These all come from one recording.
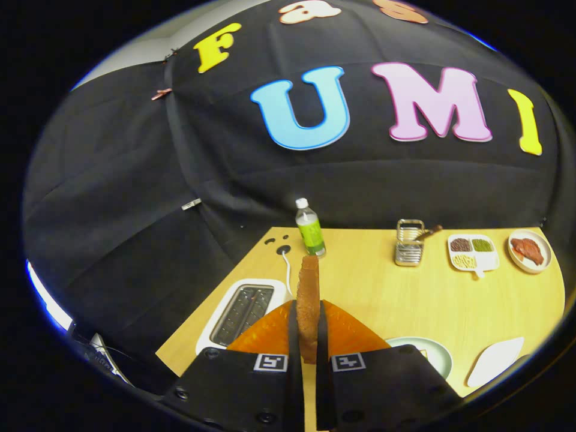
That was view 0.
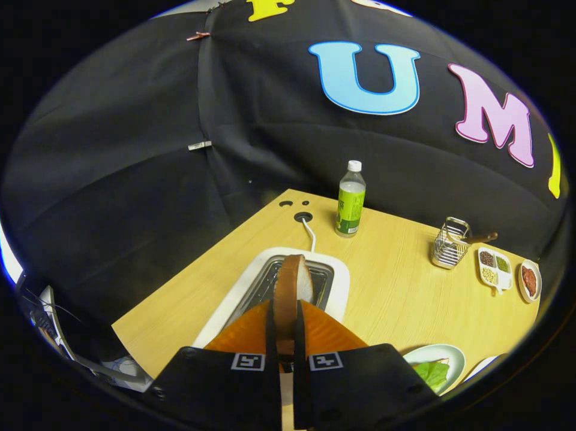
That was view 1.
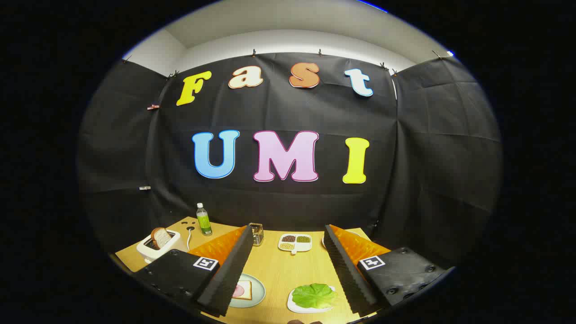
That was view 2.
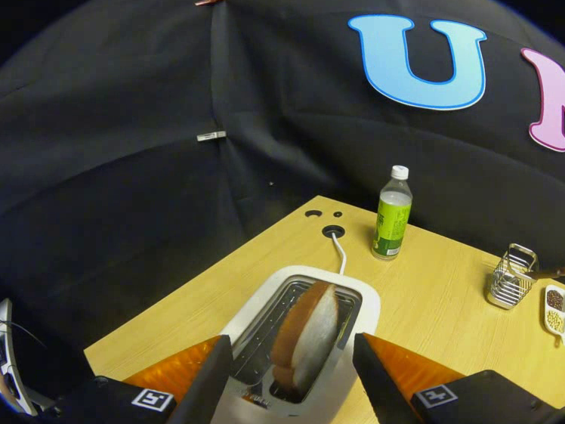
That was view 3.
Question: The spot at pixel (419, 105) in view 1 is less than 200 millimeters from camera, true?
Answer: nope

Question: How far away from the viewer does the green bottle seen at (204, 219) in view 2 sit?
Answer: 613 millimeters

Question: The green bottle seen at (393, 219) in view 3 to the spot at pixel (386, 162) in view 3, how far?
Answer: 239 millimeters

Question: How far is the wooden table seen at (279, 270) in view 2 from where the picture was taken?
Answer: 400 millimeters

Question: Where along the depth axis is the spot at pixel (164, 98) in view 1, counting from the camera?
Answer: 482 millimeters

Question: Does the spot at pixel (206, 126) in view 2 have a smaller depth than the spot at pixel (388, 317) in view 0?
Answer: nope

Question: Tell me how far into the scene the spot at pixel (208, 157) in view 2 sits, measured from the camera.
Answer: 809 millimeters

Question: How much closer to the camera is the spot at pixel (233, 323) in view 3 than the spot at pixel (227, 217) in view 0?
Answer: 777 millimeters

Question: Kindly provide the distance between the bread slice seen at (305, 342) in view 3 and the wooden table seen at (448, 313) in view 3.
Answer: 342 millimeters

